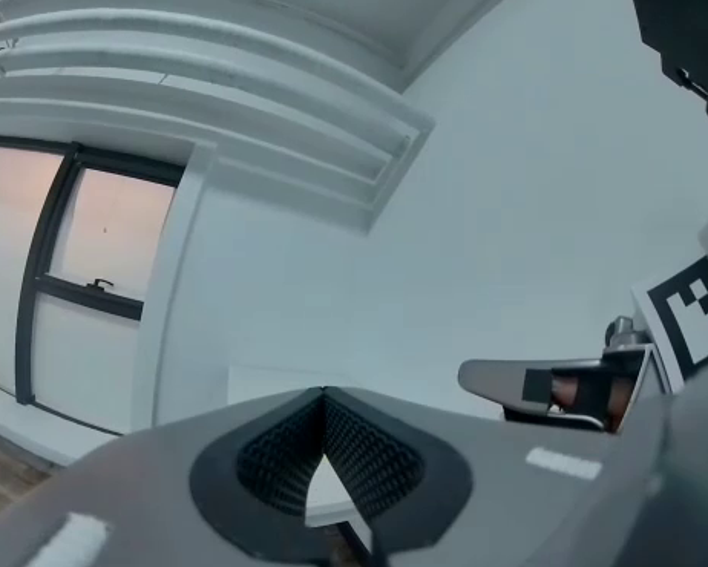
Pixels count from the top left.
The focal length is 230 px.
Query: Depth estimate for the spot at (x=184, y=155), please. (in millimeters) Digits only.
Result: 994
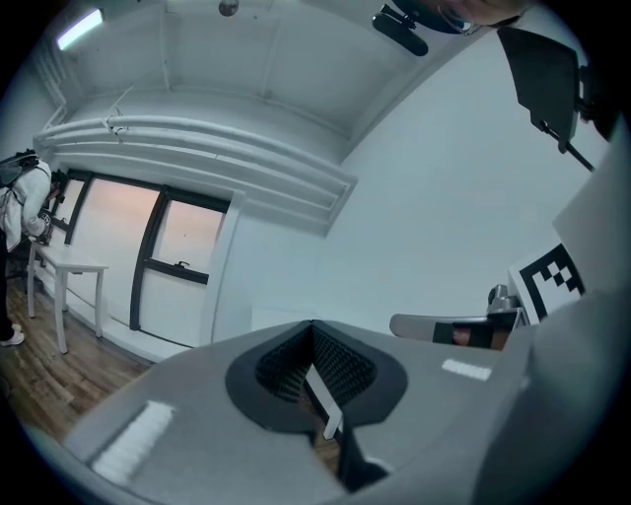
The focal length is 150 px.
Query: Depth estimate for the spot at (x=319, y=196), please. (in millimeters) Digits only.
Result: 1701
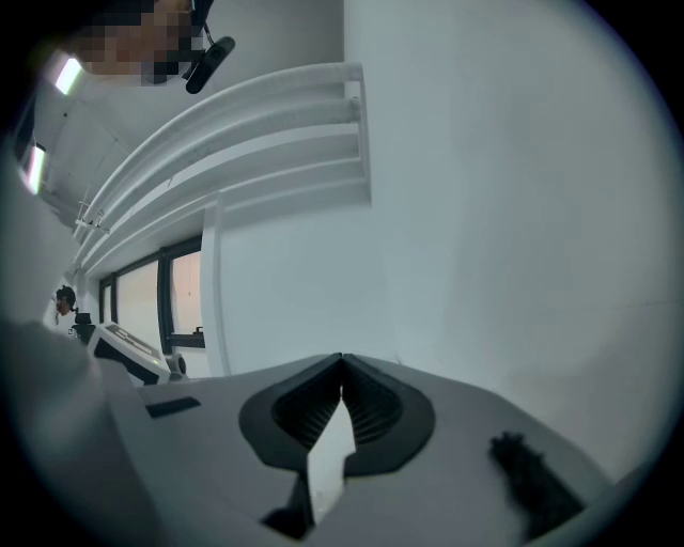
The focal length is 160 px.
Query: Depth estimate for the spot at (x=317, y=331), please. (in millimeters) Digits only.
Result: 756
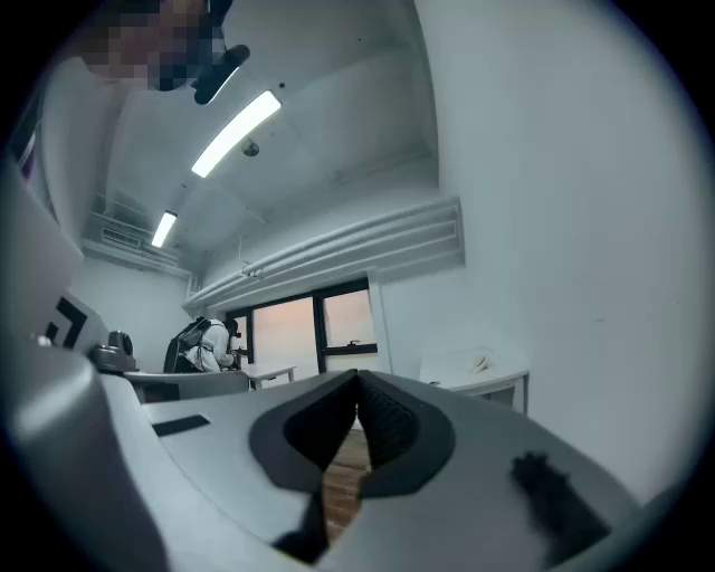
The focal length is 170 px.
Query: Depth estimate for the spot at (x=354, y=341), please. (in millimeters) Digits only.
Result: 2133
